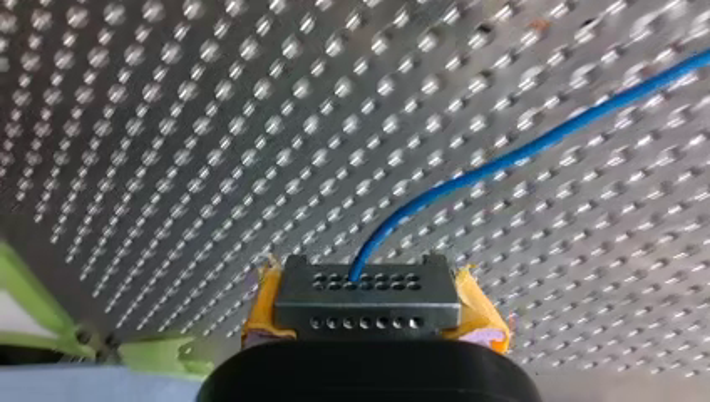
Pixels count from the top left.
What is the distance between the camera and the surface at [506, 228]?
A: 382mm B: 271mm
B

Range to the perforated worktop at [169, 126]?
A: 167mm B: 425mm C: 267mm D: 678mm
C

What's the depth to the surface at [499, 121]?
A: 132mm B: 228mm
B

Need depth of the surface at [51, 163] from the camera.
A: 519mm B: 885mm C: 178mm D: 304mm
D

how far away is the surface at [570, 382] from the camera in this shot
A: 229mm B: 355mm C: 551mm
B

Along the camera's optical axis, how much farther is the surface at [689, 364] than the surface at [647, 190]?
A: 80mm B: 296mm C: 154mm D: 571mm
A

